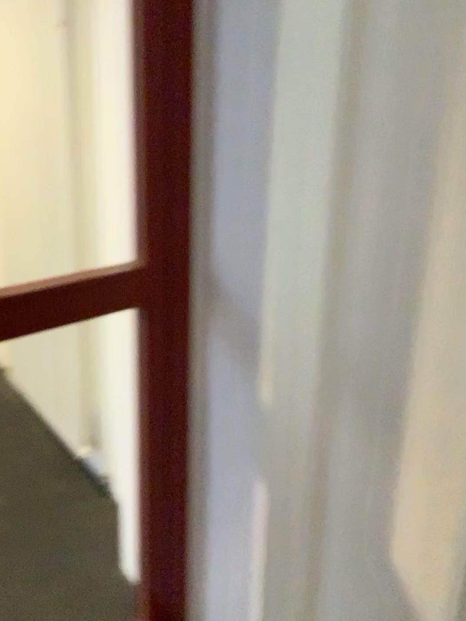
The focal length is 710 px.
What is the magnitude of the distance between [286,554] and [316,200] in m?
0.90

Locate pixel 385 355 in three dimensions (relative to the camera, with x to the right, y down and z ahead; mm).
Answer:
(311, 92, 1478)

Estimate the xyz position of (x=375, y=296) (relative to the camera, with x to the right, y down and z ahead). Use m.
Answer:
(0.29, -0.03, 1.47)

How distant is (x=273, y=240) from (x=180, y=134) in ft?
1.01

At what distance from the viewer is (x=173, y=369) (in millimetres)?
1726

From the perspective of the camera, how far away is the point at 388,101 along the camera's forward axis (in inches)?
52.8

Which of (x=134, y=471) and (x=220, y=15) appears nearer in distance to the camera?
(x=220, y=15)

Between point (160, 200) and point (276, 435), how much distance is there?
0.61 metres

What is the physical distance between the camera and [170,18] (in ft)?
4.70

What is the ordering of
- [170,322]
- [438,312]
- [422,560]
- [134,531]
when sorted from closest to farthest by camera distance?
[438,312]
[422,560]
[170,322]
[134,531]

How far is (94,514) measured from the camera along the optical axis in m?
2.51

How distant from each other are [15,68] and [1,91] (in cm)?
17

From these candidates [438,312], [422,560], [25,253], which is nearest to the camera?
[438,312]

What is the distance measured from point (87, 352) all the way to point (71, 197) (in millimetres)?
507

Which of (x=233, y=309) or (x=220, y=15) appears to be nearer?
(x=220, y=15)

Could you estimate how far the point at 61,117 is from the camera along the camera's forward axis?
2.17 meters

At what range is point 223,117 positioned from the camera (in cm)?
145

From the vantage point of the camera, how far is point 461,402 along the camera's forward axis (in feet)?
4.53

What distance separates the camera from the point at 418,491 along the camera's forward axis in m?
1.50

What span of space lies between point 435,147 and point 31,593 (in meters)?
1.72

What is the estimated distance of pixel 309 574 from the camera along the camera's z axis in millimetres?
1832

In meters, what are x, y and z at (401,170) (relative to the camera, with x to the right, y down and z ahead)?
(0.32, -0.27, 1.36)

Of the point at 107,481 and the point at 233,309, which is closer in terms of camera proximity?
the point at 233,309
